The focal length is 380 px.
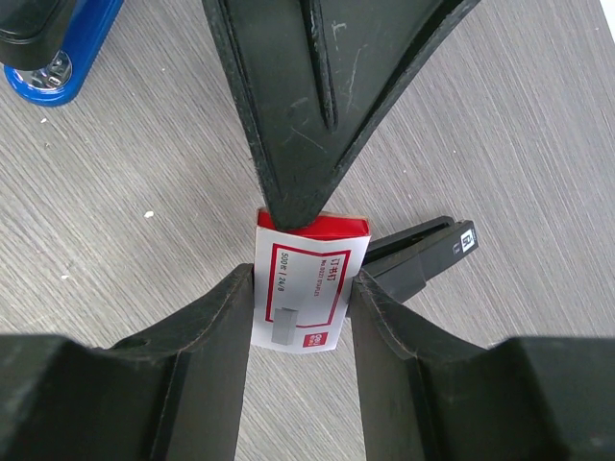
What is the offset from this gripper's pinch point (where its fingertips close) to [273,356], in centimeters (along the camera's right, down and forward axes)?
(-2.4, 7.7, 13.1)

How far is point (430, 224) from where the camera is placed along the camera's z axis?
1.065ft

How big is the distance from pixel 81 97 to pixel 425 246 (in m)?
0.247

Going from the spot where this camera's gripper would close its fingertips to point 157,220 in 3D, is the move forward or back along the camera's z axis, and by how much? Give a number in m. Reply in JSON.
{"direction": "forward", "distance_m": 0.098}

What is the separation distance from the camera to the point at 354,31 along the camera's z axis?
0.094 metres

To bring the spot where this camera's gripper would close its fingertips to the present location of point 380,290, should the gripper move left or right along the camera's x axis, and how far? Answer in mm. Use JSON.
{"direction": "right", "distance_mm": 25}

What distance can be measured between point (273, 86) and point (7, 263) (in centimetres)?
21.4

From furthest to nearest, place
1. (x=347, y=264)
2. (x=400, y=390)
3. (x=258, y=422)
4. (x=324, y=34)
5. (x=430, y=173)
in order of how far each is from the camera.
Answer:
(x=430, y=173) → (x=258, y=422) → (x=347, y=264) → (x=324, y=34) → (x=400, y=390)

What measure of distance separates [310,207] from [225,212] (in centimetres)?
15.6

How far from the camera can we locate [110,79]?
9.25 inches

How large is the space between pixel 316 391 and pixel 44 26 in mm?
281

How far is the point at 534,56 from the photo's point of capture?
0.374m

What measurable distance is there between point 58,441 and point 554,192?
0.457 metres

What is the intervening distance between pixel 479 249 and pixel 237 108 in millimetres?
316

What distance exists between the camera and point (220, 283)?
0.393ft

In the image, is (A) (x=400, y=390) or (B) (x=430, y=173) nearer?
(A) (x=400, y=390)

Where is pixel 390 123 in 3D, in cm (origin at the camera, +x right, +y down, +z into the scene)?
(6.8, -8.9, 31.2)

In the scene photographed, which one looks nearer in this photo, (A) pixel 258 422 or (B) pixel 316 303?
(B) pixel 316 303

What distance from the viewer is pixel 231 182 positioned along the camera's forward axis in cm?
26.5

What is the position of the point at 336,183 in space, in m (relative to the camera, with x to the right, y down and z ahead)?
(0.009, -0.014, 0.118)

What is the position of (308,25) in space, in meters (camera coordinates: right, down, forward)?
(0.000, -0.050, 0.091)

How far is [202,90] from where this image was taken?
25.6 cm

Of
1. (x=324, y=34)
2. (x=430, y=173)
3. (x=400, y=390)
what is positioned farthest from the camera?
(x=430, y=173)

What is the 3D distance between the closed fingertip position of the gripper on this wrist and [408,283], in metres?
0.121

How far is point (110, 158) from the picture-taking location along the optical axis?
0.776 feet

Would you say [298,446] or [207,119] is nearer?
[207,119]

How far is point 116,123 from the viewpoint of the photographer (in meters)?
0.237
